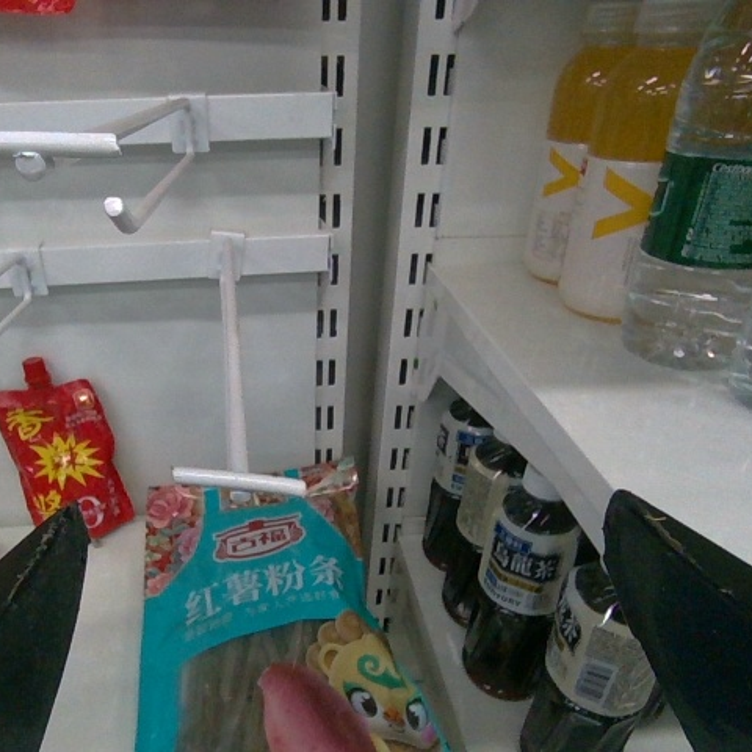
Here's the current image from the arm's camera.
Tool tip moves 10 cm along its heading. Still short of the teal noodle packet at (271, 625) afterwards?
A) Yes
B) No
A
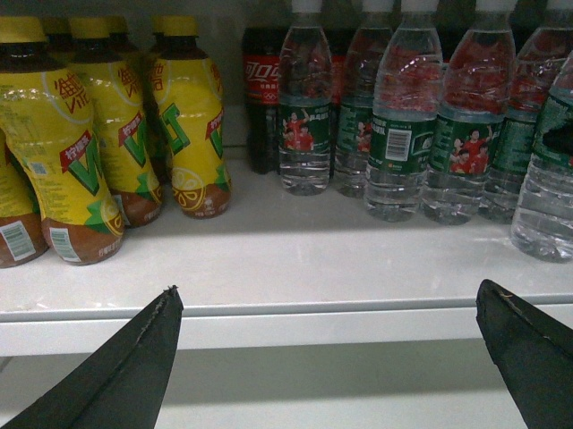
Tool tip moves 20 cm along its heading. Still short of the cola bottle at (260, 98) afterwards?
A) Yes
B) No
A
